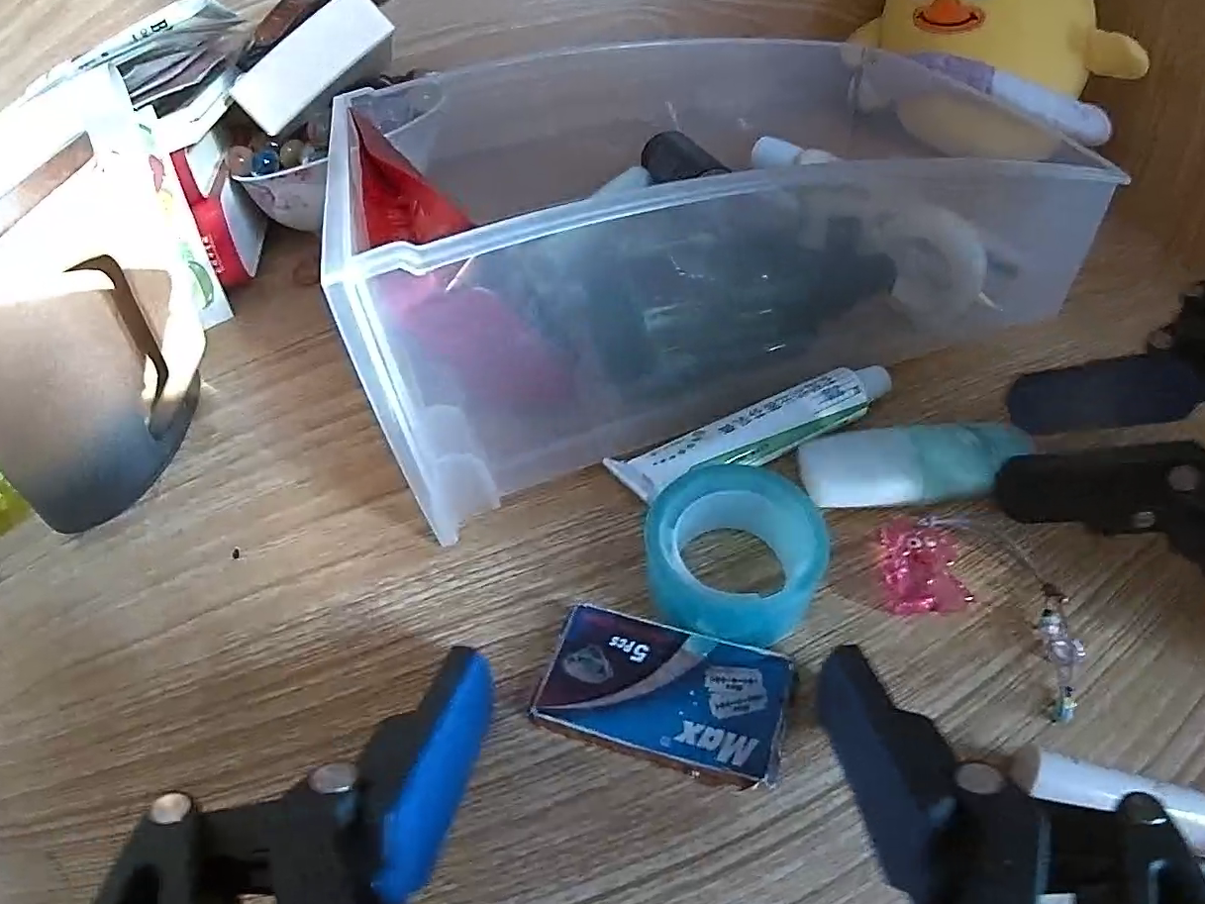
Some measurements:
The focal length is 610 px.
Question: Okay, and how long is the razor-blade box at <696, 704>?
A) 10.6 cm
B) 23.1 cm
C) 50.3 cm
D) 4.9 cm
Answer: D

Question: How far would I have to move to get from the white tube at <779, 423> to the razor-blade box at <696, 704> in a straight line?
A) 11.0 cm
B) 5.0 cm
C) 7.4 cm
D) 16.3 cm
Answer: C

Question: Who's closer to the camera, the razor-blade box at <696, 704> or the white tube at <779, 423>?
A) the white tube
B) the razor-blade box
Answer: B

